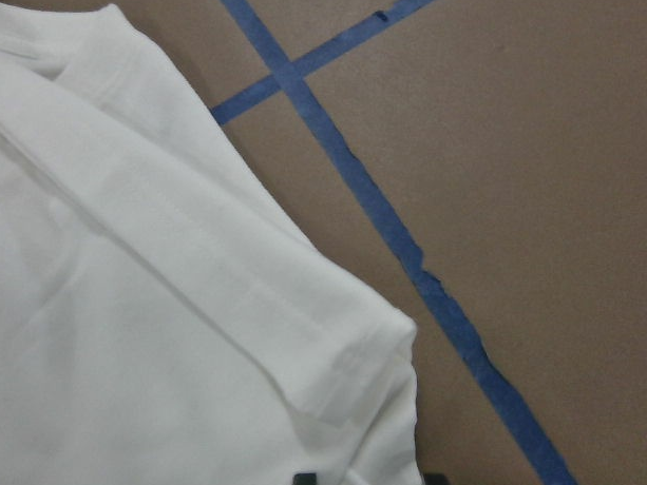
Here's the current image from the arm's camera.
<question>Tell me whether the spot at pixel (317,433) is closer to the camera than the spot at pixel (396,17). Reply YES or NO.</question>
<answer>YES.</answer>
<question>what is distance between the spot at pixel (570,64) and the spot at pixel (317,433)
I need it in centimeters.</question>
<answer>16.7 cm.</answer>
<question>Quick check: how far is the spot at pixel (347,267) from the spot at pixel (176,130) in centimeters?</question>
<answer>9.3 cm.</answer>
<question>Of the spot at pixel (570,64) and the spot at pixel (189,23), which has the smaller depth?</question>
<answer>The spot at pixel (570,64).</answer>
